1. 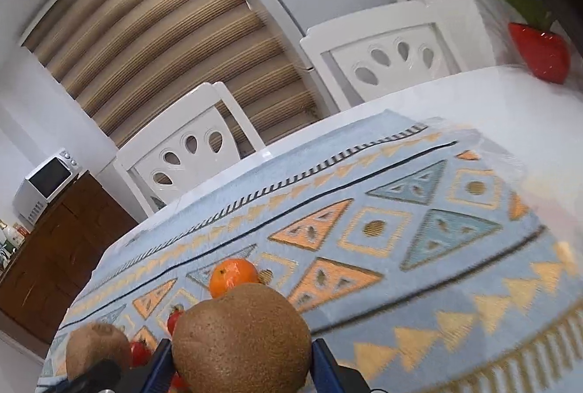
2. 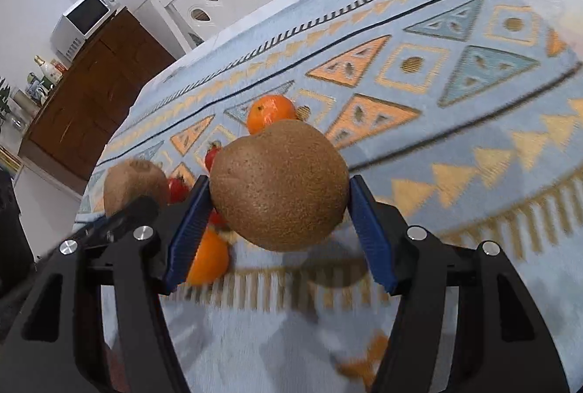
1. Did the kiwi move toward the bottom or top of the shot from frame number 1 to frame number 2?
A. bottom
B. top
B
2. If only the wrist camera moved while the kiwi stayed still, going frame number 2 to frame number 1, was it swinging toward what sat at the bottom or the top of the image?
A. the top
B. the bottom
A
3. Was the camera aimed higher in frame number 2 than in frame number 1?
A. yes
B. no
B
